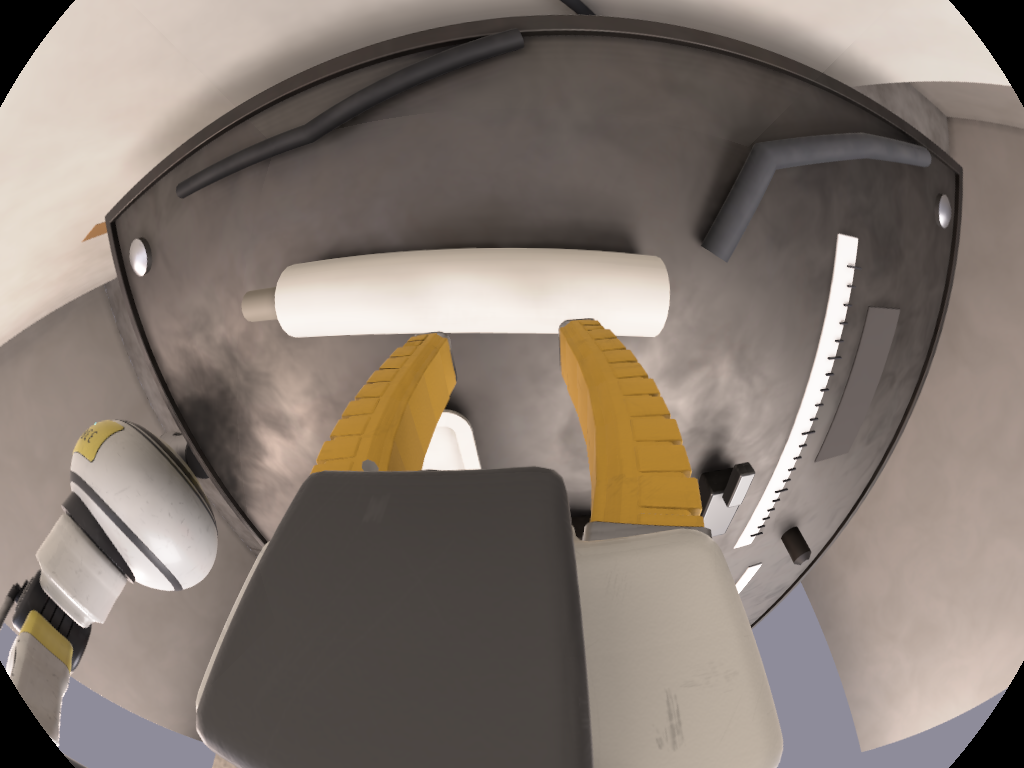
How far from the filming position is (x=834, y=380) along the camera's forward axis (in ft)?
0.918

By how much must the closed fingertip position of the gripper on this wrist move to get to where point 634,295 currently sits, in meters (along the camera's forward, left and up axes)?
(0.027, -0.076, 0.039)

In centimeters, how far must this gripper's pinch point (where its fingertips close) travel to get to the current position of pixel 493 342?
10.6

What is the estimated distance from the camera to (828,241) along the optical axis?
208 mm

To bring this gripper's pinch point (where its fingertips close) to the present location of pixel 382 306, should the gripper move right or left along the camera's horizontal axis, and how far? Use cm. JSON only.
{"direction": "left", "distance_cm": 7.6}

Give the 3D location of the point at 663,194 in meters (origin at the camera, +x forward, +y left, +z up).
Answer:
(0.209, -0.108, 0.135)

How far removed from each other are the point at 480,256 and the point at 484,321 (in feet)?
0.130

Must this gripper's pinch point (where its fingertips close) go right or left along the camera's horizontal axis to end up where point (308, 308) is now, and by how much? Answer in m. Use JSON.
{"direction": "left", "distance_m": 0.131}

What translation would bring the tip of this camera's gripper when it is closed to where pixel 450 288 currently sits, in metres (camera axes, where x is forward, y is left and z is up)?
(0.028, 0.033, 0.042)

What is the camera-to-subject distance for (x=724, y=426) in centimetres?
31.1

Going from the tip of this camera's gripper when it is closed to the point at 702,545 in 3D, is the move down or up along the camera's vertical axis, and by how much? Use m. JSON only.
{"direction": "down", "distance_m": 0.039}

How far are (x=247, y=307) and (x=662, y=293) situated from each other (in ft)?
0.979

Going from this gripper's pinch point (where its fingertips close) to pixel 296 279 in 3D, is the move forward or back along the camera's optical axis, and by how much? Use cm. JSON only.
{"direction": "forward", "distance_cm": 3.1}

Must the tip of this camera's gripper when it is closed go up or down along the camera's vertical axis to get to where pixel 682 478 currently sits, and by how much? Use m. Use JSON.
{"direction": "down", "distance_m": 0.035}

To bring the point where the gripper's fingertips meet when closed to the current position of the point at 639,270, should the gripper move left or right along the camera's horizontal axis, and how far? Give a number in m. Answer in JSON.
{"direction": "right", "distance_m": 0.080}

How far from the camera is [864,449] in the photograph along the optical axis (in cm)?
33.7

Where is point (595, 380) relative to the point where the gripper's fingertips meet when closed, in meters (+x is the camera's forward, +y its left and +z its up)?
(-0.055, -0.031, -0.013)

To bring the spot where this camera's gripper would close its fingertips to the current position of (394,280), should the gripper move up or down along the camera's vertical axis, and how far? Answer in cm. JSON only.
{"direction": "up", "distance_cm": 4.8}

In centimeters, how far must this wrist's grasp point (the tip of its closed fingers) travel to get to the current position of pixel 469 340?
11.0

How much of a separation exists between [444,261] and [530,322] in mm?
64
